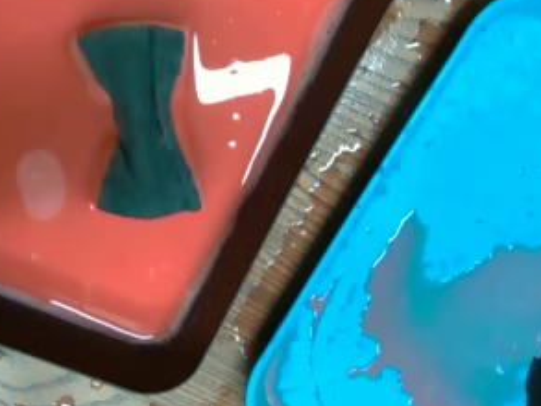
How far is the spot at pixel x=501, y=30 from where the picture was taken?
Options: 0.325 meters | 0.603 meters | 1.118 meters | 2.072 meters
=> 0.325 meters
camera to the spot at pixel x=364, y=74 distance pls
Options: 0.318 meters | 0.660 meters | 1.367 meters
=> 0.318 meters
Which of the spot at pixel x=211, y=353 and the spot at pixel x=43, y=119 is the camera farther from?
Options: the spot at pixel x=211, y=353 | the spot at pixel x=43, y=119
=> the spot at pixel x=211, y=353
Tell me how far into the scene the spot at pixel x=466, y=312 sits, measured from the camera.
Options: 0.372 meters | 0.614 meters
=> 0.372 meters
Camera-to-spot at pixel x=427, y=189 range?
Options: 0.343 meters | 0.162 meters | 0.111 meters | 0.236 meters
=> 0.343 meters
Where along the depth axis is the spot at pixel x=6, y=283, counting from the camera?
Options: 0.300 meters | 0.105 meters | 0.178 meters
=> 0.300 meters
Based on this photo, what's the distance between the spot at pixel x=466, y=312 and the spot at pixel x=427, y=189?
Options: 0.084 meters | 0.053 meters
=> 0.084 meters
